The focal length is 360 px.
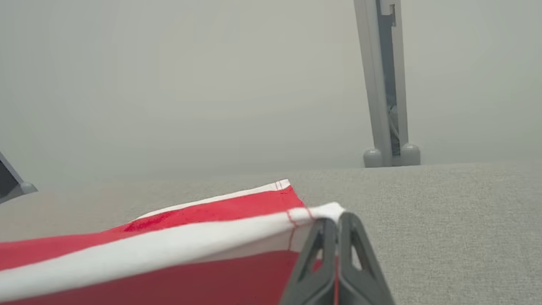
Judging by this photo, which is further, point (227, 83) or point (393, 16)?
point (227, 83)

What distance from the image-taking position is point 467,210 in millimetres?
315

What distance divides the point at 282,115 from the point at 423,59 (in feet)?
0.96

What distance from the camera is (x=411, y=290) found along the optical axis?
252mm

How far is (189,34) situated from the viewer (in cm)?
72.6

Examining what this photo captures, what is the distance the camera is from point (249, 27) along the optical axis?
68.2 centimetres

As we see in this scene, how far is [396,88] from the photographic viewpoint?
662 mm

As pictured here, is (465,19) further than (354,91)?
No

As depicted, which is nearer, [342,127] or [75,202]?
[75,202]

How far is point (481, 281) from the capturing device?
0.787 ft

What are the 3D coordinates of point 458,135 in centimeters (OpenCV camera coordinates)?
(36.9, -3.7, 66.0)

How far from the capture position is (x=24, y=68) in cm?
88.0

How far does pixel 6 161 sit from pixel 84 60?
46.6cm

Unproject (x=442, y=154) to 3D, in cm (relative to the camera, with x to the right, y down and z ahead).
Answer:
(35.0, 0.2, 68.7)

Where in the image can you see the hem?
[86, 280]

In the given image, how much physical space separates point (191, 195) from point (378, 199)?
251 mm

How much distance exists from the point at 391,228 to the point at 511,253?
0.11 meters

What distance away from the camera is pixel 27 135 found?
39.11 inches
